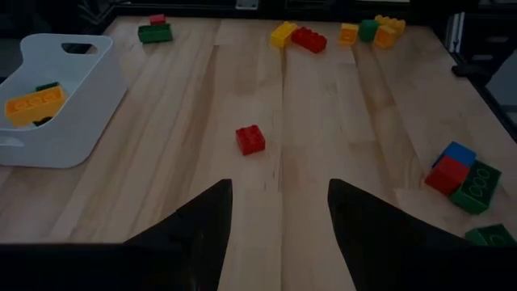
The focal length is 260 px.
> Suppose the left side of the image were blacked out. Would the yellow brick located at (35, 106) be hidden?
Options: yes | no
yes
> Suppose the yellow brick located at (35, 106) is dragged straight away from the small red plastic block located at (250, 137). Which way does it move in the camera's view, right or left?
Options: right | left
left
